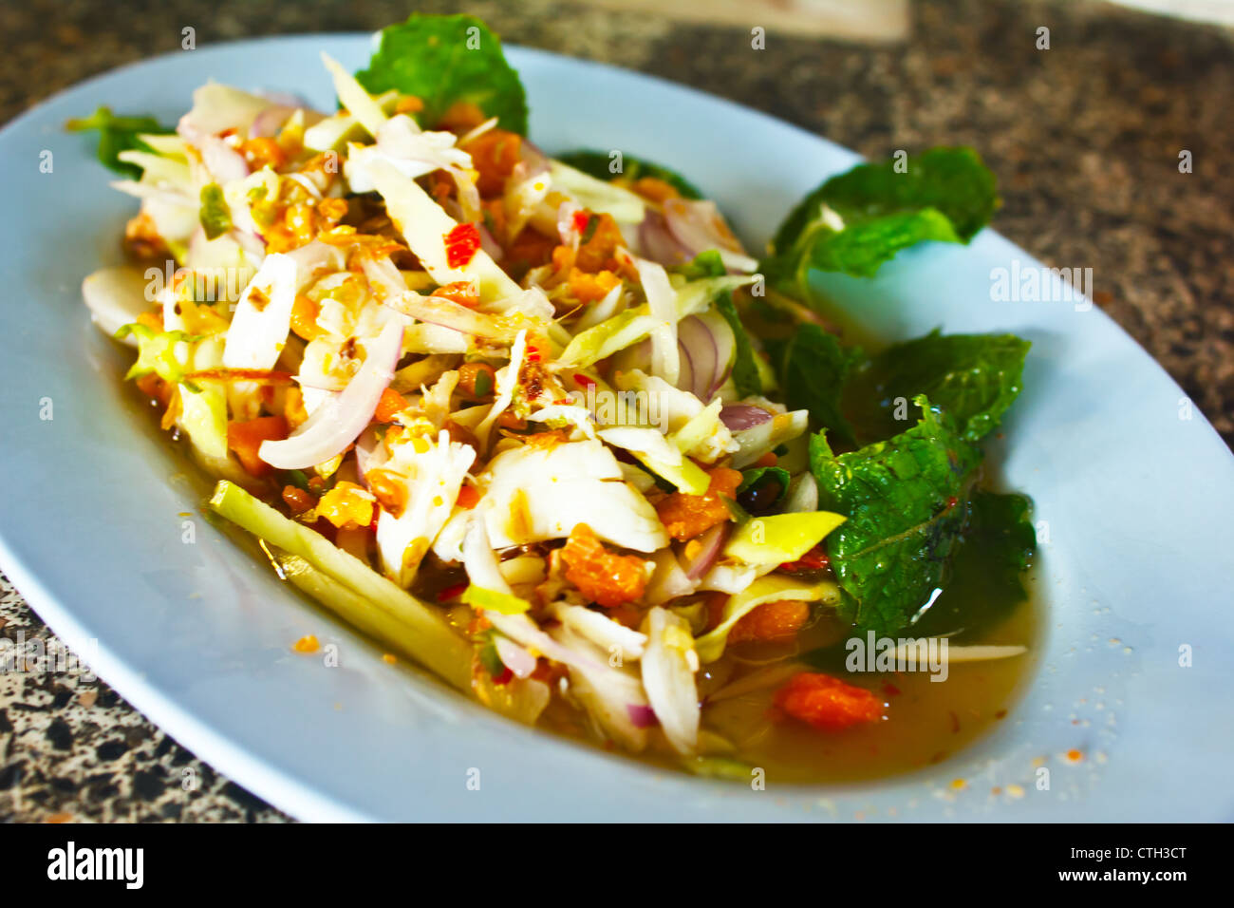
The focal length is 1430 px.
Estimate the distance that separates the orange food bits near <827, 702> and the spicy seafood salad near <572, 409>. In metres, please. 0.064 metres
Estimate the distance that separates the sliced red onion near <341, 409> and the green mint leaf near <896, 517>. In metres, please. 0.098 metres
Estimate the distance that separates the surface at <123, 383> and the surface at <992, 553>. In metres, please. 0.163 metres
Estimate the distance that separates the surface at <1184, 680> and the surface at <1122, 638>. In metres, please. 0.014 metres
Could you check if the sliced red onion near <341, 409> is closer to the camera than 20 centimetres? No
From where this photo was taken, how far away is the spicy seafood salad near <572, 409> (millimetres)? 239 millimetres
